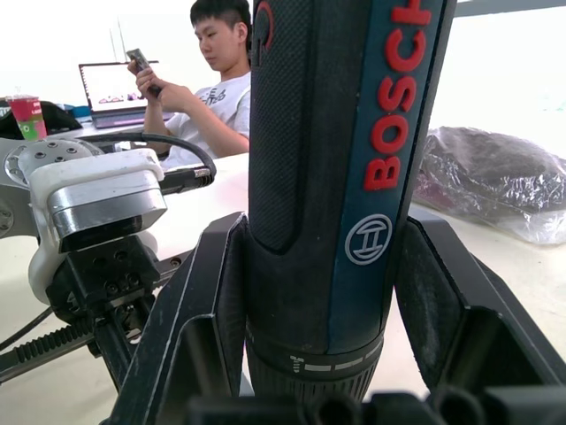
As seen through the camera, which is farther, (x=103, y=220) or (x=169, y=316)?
(x=103, y=220)

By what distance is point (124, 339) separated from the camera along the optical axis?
0.151m

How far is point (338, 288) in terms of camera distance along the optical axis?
2.86 inches

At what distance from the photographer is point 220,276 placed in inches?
2.73

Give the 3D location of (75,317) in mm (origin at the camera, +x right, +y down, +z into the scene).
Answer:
(-96, 50, 158)

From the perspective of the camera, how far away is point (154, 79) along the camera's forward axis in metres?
0.966

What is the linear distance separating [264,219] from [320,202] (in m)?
0.014

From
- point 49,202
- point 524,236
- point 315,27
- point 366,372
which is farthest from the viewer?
point 524,236

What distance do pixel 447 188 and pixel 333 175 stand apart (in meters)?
0.384

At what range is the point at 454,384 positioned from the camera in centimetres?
6.4

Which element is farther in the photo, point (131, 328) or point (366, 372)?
point (131, 328)

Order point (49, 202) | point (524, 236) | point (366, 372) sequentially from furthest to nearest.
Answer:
point (524, 236)
point (49, 202)
point (366, 372)

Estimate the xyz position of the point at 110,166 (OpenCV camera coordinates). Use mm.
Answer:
(-76, -19, 151)

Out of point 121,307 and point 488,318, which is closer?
point 488,318

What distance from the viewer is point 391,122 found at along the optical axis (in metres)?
0.062

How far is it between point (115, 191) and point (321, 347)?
0.114m

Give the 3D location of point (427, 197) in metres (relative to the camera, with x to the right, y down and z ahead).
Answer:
(0.178, -0.014, 0.421)

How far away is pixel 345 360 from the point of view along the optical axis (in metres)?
0.081

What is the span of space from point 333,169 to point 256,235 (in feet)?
0.080

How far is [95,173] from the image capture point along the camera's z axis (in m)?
0.146

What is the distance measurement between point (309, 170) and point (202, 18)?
118.1cm

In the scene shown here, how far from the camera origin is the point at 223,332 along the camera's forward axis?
64 mm

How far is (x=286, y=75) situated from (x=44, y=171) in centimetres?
12.6
